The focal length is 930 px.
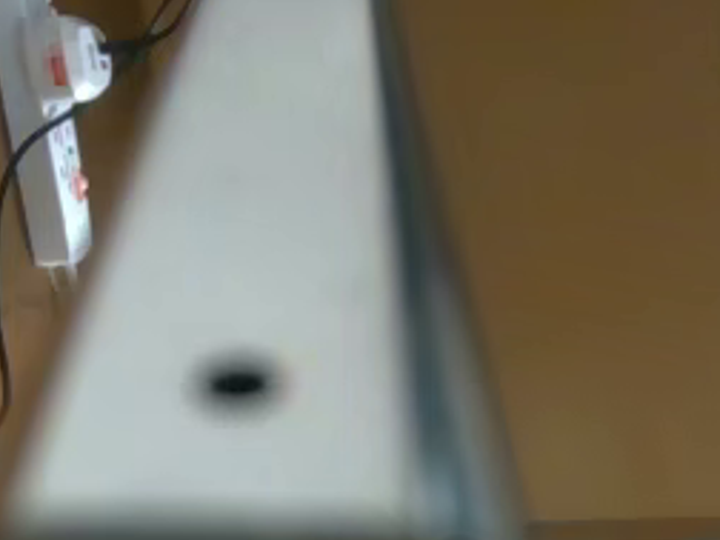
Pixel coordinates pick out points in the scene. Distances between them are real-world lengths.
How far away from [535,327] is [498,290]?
0.178 ft

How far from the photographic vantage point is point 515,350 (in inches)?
36.64

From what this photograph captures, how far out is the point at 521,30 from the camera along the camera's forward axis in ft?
2.801

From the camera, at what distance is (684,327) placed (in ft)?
3.045

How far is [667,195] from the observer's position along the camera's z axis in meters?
0.893

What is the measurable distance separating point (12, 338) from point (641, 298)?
2.008ft

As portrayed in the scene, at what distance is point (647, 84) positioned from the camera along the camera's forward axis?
2.845 ft

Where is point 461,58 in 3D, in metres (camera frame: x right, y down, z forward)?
(0.090, -0.188, 0.860)

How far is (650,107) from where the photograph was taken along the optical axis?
2.859 feet

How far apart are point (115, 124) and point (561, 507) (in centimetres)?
59.6

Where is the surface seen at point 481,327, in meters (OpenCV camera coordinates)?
(0.119, 0.058, 0.923)

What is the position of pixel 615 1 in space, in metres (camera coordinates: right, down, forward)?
(0.224, -0.234, 0.849)

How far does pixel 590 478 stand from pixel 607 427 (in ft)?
0.201

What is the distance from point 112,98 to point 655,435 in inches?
24.68

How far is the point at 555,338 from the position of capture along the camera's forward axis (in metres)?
0.929

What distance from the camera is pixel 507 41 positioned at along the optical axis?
857mm

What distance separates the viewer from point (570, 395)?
946mm
